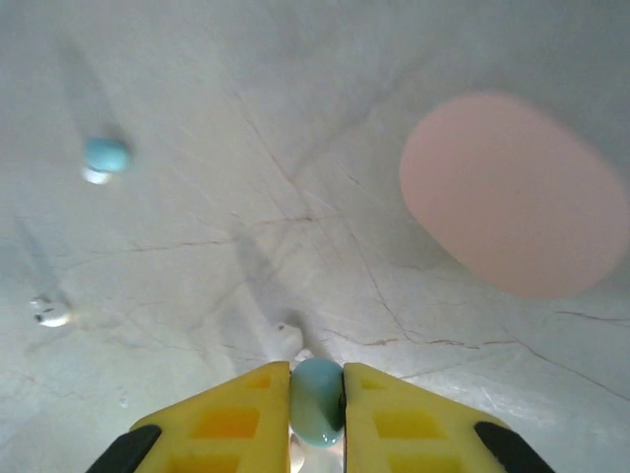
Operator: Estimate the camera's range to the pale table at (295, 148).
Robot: 14.8 centimetres
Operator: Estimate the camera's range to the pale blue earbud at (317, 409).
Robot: 8.4 centimetres
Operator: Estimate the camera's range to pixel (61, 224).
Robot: 21.8 centimetres
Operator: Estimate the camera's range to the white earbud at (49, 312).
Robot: 21.6 centimetres
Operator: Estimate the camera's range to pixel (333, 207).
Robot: 14.5 centimetres
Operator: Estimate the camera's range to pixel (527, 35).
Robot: 11.1 centimetres
